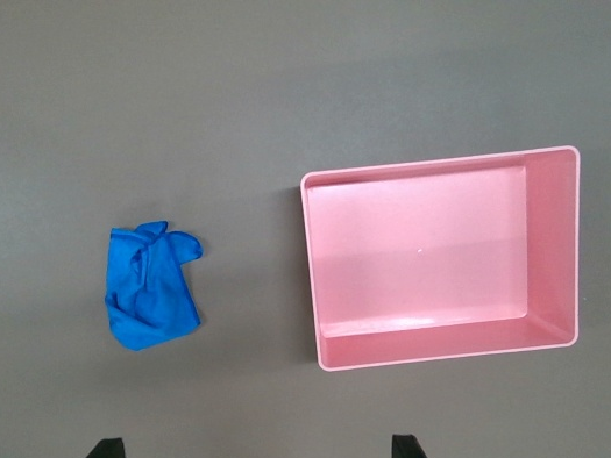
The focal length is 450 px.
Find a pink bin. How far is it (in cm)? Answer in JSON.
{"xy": [445, 258], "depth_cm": 62.0}
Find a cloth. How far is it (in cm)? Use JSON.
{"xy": [150, 305], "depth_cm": 62.6}
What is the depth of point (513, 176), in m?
0.600
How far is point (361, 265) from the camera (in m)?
0.624
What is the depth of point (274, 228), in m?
0.619
